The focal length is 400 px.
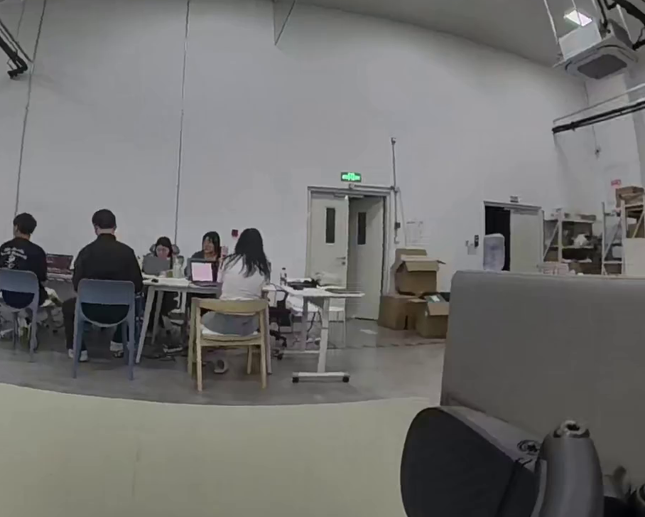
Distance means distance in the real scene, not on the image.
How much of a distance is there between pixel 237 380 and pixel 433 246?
5.054m

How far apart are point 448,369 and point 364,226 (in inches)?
225.39

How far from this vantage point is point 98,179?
17.300 feet

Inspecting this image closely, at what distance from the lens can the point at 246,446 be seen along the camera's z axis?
1098mm

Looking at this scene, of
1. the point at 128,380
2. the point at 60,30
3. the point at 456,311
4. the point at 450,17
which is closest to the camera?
the point at 456,311

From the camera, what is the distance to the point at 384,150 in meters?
6.989

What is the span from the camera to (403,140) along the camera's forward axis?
713.7cm

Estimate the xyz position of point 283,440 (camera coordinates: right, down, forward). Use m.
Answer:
(-0.088, 0.555, 1.173)

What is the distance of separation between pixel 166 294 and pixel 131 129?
296.4 centimetres

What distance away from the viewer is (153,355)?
3.675 m

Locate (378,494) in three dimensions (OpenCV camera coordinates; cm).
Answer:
(17.4, 56.1, 89.6)

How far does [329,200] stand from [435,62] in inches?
146.68

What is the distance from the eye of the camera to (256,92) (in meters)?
6.155

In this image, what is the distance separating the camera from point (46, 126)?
16.186 feet

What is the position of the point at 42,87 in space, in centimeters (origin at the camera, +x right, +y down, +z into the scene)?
(-428.5, -274.9, 487.7)

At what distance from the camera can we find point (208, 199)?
19.331 feet

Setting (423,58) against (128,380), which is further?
(423,58)

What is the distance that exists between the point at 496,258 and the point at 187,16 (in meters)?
6.006

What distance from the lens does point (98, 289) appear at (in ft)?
8.764

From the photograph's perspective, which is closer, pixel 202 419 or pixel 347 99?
pixel 202 419

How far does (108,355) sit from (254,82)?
15.861 ft

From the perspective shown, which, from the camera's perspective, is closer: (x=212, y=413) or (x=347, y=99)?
(x=212, y=413)

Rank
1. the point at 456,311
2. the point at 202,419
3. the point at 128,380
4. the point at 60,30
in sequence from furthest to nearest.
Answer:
the point at 60,30 → the point at 128,380 → the point at 456,311 → the point at 202,419
